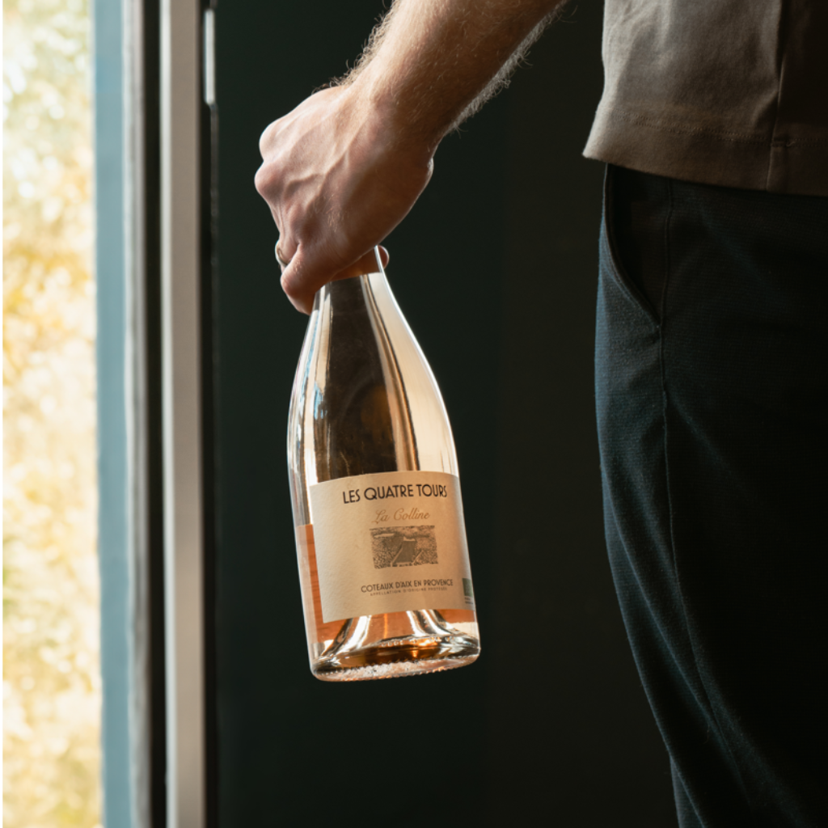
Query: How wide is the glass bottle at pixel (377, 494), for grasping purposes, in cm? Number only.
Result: 8.8
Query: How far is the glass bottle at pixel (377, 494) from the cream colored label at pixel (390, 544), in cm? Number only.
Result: 2.6
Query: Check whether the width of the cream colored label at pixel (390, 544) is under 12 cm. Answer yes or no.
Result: Yes
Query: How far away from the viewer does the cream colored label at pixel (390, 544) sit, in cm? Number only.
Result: 69.6
